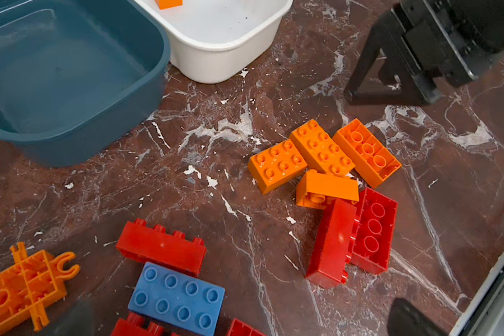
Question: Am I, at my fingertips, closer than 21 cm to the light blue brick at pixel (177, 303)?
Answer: Yes

